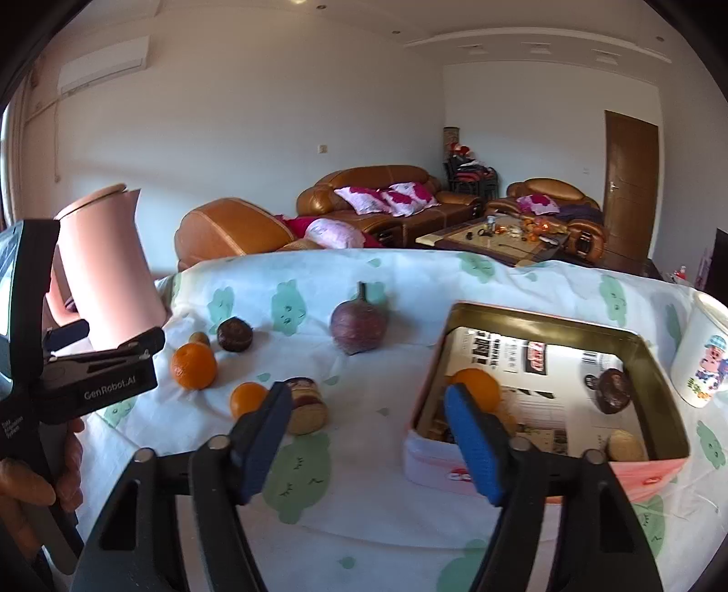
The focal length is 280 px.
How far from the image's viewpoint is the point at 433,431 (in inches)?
6.93

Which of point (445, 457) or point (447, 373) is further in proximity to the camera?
point (447, 373)

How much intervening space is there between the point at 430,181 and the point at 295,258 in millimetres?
3602

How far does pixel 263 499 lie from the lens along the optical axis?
0.136 metres

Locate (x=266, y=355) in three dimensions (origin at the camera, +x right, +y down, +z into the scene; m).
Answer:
(-0.099, 0.042, 0.262)

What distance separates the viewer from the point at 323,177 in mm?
2616

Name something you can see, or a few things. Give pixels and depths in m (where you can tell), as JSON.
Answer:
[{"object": "white cartoon mug", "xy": [703, 358]}, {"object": "purple root-like fruit", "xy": [358, 324], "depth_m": 0.241}, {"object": "pink tin box", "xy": [661, 402]}, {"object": "dark brown fruit", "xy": [235, 335], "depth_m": 0.263}]

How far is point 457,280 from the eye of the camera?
267 millimetres

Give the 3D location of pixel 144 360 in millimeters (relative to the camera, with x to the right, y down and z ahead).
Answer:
(-124, 26, 117)

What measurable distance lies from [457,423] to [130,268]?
0.393 metres

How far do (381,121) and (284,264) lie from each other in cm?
344.5

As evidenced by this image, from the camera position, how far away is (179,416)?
18.8cm

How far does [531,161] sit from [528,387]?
4.364 m

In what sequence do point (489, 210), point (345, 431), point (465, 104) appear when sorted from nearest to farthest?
1. point (345, 431)
2. point (489, 210)
3. point (465, 104)

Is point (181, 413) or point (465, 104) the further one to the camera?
point (465, 104)

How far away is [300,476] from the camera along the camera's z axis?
152mm

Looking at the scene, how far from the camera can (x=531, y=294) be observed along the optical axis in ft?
0.808

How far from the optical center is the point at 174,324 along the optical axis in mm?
313
